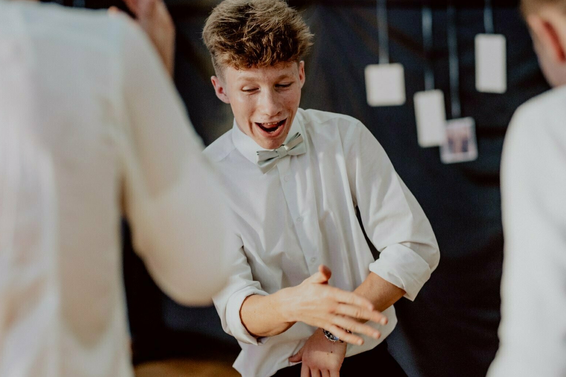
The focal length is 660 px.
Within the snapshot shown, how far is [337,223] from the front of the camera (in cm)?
188

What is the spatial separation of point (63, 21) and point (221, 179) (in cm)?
108

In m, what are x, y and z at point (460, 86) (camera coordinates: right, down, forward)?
(0.91, -0.52, 3.40)

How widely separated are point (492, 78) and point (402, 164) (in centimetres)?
62

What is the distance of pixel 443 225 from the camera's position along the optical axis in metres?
3.46

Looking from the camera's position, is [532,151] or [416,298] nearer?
[532,151]

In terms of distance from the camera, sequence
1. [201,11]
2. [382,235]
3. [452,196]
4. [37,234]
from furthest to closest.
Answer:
1. [201,11]
2. [452,196]
3. [382,235]
4. [37,234]

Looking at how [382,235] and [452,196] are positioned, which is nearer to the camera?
[382,235]

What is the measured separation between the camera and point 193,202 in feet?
3.21

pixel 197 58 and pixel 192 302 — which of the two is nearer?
pixel 192 302

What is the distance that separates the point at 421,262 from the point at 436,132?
177cm

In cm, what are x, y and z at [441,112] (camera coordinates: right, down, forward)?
(82, -39, 343)

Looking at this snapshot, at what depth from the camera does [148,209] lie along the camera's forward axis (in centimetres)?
97

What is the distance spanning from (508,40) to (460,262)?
115 cm

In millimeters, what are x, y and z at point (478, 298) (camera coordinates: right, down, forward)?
(994, 561, 3399)

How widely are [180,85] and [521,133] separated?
3619 mm

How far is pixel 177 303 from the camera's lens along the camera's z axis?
4570 mm

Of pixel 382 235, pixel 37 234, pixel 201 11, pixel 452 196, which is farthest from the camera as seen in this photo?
pixel 201 11

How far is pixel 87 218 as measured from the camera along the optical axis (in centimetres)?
92

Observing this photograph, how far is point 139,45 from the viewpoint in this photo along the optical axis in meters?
0.95

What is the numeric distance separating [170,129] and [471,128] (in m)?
2.69

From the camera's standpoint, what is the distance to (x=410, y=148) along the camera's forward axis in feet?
11.5

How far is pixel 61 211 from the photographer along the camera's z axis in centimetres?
89
